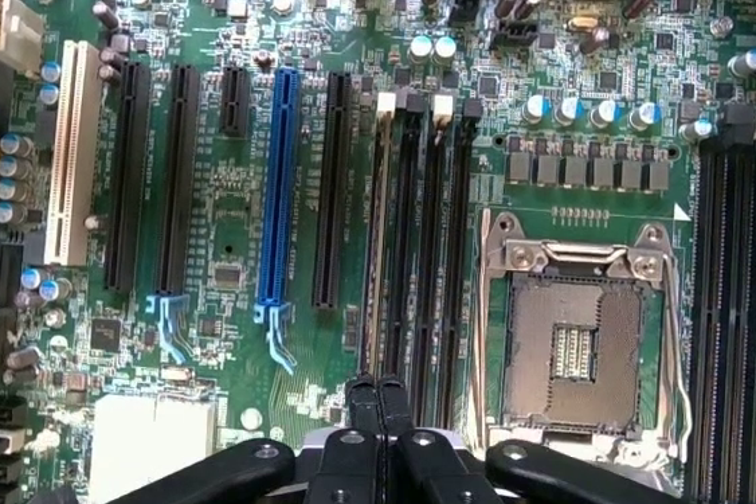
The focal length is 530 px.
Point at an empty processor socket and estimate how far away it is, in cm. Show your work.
Location: (578, 344)
Edges: (568, 431), (577, 278)
Size in the image = √((577 − 568)² + (431 − 278)²) = 153 px
Real size ≈ 5.7 cm
Depth = focal length × real size / size in the image = 530 × 5.7 / 153 = 19.7 cm
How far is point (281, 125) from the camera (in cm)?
20.0
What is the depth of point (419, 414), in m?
0.198
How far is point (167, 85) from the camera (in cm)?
21.2
